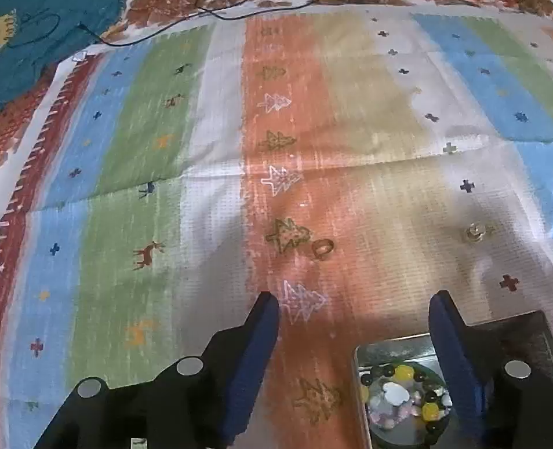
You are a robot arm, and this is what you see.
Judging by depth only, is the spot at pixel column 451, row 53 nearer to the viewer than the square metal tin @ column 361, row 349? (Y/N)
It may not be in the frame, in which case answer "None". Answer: N
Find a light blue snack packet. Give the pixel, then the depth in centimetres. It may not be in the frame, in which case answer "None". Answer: None
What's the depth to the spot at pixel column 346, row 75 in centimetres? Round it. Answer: 46 centimetres
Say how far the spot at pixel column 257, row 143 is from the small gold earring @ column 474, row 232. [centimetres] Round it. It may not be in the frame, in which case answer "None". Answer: 25 centimetres
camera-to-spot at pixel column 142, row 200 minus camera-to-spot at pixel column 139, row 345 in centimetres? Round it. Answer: 9 centimetres
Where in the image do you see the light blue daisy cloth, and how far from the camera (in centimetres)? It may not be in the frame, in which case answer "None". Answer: None
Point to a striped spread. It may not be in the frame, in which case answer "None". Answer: column 347, row 109
